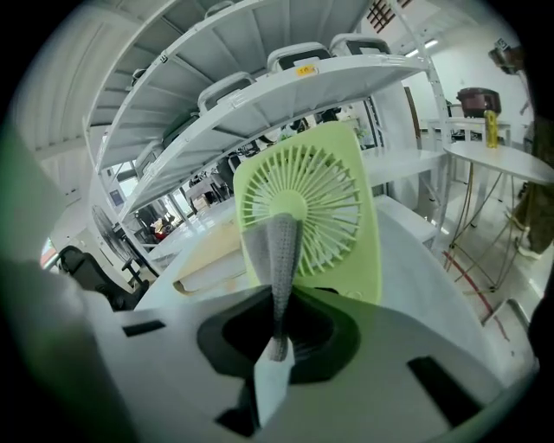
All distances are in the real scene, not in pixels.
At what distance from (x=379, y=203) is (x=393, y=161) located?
2.026 feet

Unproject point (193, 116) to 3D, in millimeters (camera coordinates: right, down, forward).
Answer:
(-456, -535, 490)

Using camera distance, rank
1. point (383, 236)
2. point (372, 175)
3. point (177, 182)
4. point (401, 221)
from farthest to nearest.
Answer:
point (177, 182)
point (401, 221)
point (372, 175)
point (383, 236)

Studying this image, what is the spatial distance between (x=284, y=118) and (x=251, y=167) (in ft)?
2.981

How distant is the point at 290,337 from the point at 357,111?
3635mm

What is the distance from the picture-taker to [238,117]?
442 mm

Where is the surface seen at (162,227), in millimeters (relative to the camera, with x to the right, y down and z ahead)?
(-3651, 252, 3156)

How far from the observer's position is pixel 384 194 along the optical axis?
100.3 centimetres

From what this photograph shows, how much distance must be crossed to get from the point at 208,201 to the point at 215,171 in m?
2.357

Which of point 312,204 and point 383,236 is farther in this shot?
point 383,236

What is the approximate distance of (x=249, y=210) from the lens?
13.3 cm

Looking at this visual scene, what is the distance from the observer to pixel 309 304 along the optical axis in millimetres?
72

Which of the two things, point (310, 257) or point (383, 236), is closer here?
point (310, 257)

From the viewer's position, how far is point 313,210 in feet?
0.333

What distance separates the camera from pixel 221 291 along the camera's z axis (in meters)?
0.191

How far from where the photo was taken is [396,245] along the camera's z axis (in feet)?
0.410

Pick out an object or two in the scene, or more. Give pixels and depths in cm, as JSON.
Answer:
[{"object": "grey cloth", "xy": [280, 251], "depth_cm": 9.3}]

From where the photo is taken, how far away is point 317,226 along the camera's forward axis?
10.2 cm
